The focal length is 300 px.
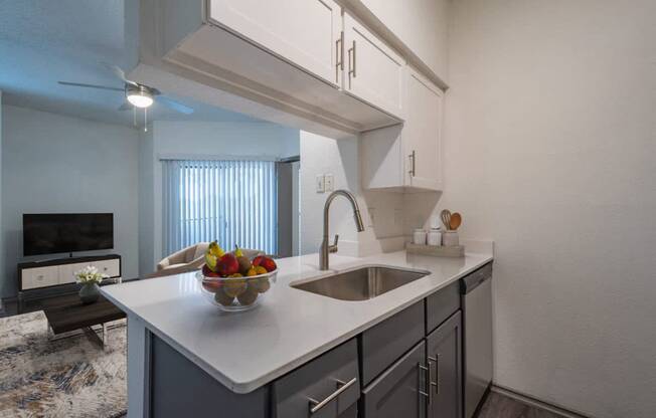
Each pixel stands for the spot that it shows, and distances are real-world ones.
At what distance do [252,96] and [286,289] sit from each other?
0.77 metres

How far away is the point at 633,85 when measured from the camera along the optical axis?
57.6 inches

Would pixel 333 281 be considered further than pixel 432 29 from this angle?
No

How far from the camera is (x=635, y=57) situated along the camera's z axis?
4.81ft

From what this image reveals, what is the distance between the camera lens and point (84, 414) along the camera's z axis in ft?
5.31

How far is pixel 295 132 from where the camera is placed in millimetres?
4641

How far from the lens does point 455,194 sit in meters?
2.02

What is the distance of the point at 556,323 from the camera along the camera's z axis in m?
1.64

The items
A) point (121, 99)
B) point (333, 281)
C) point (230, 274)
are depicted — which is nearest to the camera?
point (230, 274)

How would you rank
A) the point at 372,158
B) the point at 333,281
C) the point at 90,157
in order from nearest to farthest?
the point at 333,281 < the point at 372,158 < the point at 90,157

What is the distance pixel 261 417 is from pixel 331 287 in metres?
0.84

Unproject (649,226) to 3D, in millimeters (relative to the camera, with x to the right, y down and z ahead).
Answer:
(1549, 85, 1426)

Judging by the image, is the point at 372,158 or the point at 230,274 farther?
the point at 372,158

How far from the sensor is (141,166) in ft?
16.2

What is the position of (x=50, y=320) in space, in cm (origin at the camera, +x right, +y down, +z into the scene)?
(-207, 83, 221)

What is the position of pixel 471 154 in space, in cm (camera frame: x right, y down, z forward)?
(95, -36, 196)

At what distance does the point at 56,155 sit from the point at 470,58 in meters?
5.41

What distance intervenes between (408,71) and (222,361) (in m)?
1.67

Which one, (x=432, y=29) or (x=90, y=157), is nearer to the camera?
(x=432, y=29)

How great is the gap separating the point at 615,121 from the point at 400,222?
129 centimetres

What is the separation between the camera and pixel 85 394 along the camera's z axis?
5.85 ft

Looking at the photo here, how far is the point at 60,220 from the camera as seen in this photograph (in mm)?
4180

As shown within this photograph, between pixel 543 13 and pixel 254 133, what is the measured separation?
4004 millimetres
